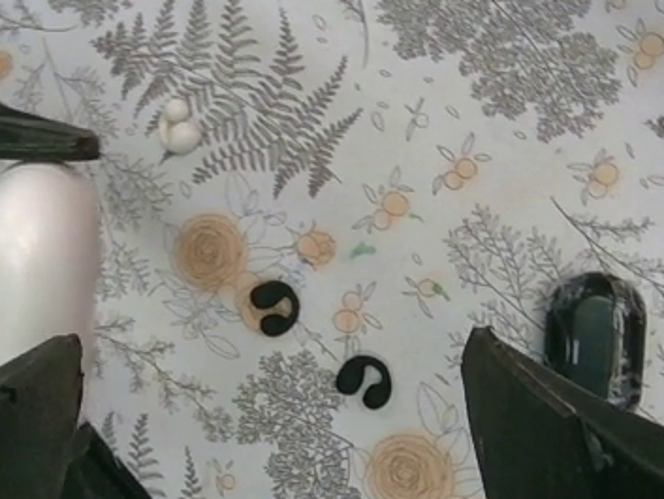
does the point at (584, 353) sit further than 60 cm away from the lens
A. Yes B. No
B

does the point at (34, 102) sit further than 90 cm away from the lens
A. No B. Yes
A

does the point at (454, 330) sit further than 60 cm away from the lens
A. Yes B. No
B

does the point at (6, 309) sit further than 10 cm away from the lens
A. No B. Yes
B

